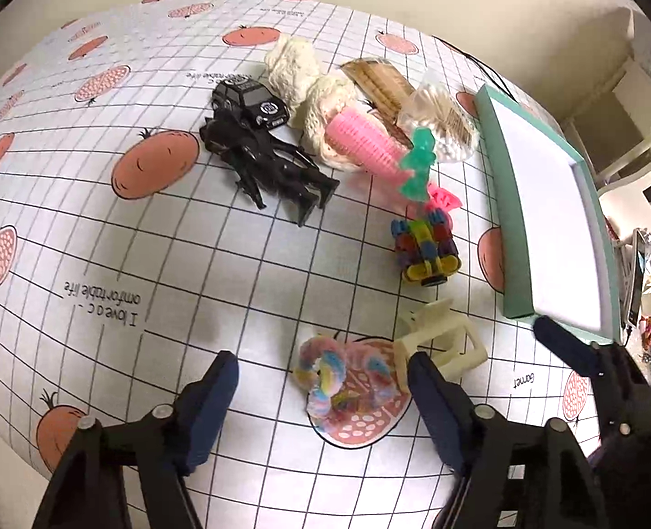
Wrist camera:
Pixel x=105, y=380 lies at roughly 10.6 cm from the camera.
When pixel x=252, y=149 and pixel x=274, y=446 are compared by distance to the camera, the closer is pixel x=274, y=446.
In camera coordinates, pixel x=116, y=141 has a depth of 15.1 cm.
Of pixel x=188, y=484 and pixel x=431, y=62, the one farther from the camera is pixel x=431, y=62.
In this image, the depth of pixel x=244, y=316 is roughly 13.5 cm.
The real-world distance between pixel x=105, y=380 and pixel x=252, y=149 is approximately 15.0 cm.
